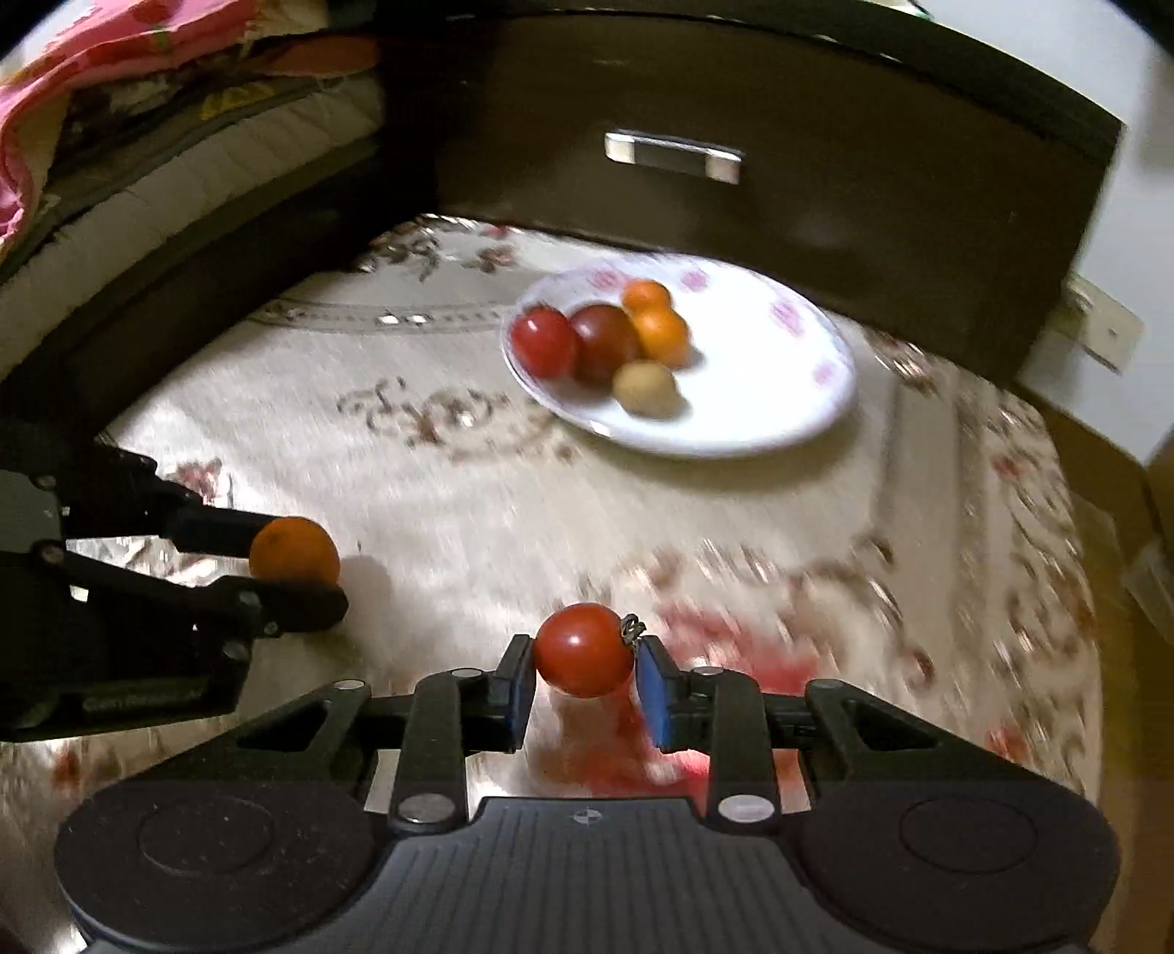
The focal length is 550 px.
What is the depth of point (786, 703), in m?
0.09
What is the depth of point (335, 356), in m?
0.30
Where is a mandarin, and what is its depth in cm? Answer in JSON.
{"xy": [293, 549], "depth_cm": 16.4}
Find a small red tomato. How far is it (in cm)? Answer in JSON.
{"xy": [585, 649], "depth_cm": 12.9}
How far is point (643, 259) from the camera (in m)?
0.32
